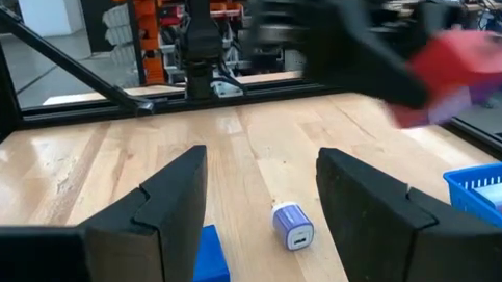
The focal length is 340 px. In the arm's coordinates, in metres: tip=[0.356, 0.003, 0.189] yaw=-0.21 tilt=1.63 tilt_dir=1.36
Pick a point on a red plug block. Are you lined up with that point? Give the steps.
Red plug block: pixel (466, 66)
Where the gripper would land, going straight down: below the image
Error right in the image: about 0.113 m
Error up in the image: about 0.072 m
Image right, in the arm's axes = (cos(yaw), sin(yaw)) = (cos(-0.21), sin(-0.21)) = (0.978, -0.208)
Image up, in the arm's axes = (-sin(yaw), cos(yaw)) = (0.208, 0.978)
Move = error right * image right + error up * image up = 0.113 * (0.978, -0.208) + 0.072 * (0.208, 0.978) = (0.125, 0.047) m
New position = tip + move = (0.356, 0.003) + (0.125, 0.047) = (0.481, 0.050) m
Distance to move = sqrt(0.125^2 + 0.047^2) = 0.134 m
Lined up (within 0.02 m)? 0.134 >= 0.02, so no
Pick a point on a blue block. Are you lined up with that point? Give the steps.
Blue block: pixel (211, 270)
Where the gripper would land, going straight down: below the image
Error right in the image: about -0.041 m
Error up in the image: about 0.130 m
Image right, in the arm's axes = (cos(yaw), sin(yaw)) = (cos(-0.21), sin(-0.21)) = (0.978, -0.208)
Image up, in the arm's axes = (-sin(yaw), cos(yaw)) = (0.208, 0.978)
Move = error right * image right + error up * image up = -0.041 * (0.978, -0.208) + 0.130 * (0.208, 0.978) = (-0.013, 0.136) m
New position = tip + move = (0.356, 0.003) + (-0.013, 0.136) = (0.343, 0.139) m
Distance to move = sqrt((-0.013)^2 + 0.136^2) = 0.137 m
Lined up (within 0.02 m)? 0.137 >= 0.02, so no
